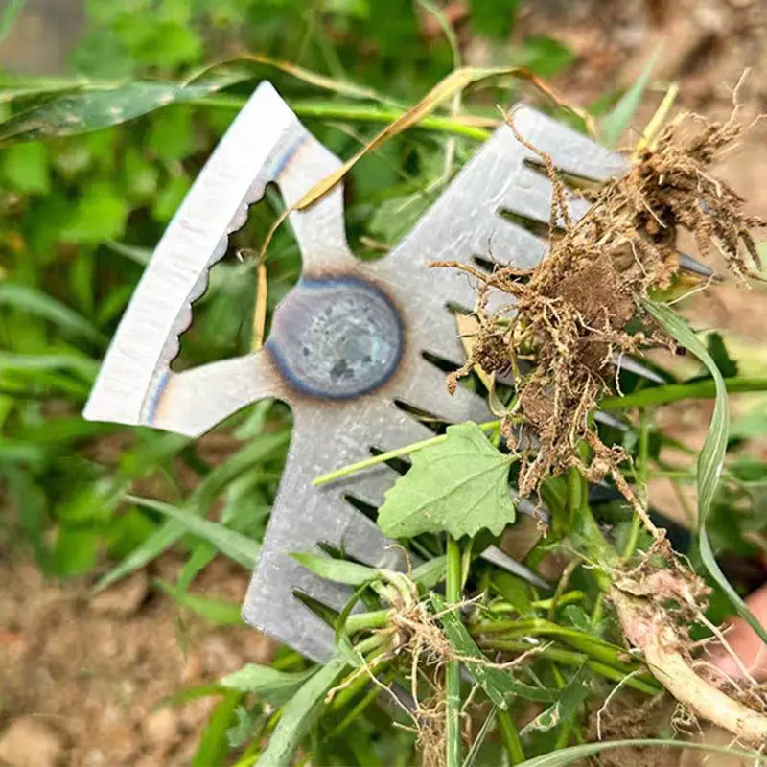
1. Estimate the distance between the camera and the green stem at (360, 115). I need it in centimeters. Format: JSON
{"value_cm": 41.0}
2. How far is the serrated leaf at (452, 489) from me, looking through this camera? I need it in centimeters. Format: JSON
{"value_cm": 34.0}
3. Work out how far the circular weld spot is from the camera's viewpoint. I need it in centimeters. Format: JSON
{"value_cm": 36.7}
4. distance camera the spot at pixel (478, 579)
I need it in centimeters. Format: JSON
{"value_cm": 37.2}
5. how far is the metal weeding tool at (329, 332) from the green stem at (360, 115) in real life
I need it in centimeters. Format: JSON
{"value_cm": 7.4}
